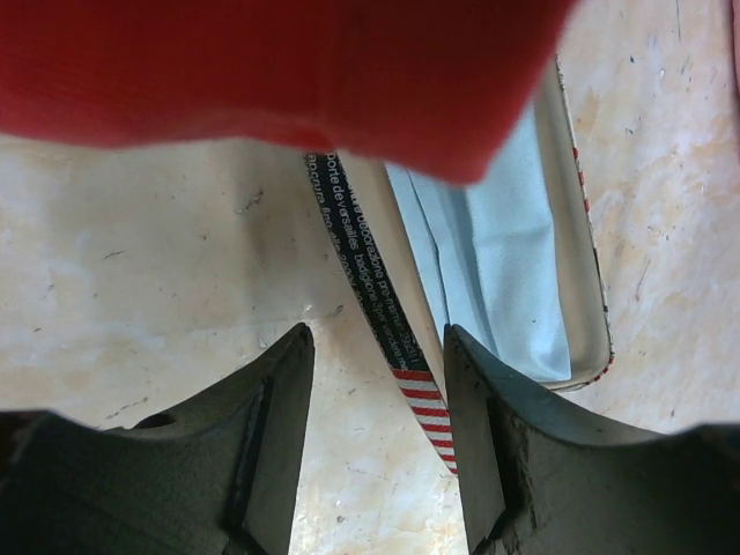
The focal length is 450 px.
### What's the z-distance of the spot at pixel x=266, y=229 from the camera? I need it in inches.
6.3 in

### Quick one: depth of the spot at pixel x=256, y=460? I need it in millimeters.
82 mm

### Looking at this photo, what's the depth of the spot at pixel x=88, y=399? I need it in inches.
5.7 in

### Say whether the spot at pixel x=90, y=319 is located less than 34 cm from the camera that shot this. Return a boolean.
True

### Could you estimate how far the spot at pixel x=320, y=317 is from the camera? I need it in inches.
7.0 in

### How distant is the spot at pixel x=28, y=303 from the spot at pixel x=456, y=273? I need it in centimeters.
14.0 cm

